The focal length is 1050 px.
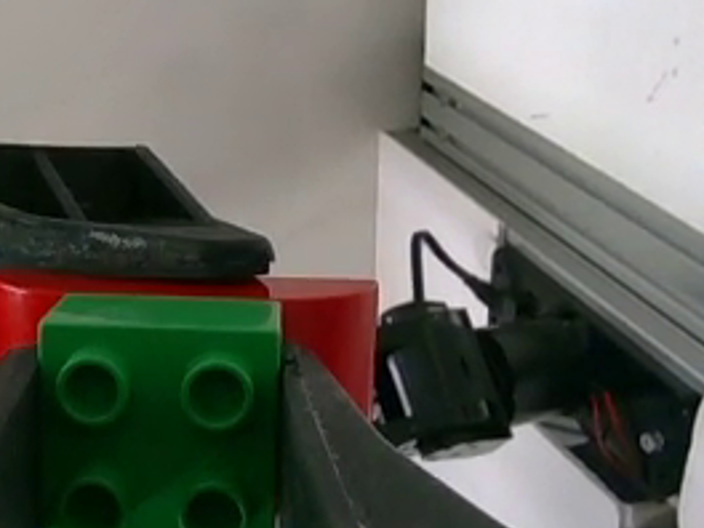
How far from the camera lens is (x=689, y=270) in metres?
0.582

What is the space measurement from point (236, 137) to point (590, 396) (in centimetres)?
35.3

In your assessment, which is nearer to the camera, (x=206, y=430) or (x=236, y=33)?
(x=206, y=430)

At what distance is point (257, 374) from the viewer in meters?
0.132

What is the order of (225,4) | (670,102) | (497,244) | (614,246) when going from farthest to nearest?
1. (225,4)
2. (497,244)
3. (614,246)
4. (670,102)

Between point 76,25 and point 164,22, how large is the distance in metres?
0.067

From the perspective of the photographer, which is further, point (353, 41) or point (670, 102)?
point (353, 41)

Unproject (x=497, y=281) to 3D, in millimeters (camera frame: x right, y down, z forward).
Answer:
(98, 12, 745)

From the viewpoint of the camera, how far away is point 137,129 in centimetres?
81.2

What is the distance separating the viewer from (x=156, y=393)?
0.428 feet

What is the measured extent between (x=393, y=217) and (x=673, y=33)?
0.380 meters

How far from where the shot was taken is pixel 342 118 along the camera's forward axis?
0.873m

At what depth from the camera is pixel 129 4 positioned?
2.515 feet

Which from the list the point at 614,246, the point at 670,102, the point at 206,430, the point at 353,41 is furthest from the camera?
the point at 353,41

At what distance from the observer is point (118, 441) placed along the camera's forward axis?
0.430 ft

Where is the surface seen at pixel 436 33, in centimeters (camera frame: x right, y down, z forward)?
(6.0, -17.1, 78.8)

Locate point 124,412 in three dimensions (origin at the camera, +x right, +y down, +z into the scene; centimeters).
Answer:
(-2.9, 1.9, 13.1)

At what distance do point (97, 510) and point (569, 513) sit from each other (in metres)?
0.641

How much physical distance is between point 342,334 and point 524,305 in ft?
1.871

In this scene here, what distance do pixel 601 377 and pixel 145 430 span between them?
549 millimetres

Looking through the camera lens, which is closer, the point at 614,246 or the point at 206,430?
the point at 206,430

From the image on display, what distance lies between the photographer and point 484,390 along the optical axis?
610mm

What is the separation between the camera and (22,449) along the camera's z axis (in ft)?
0.386
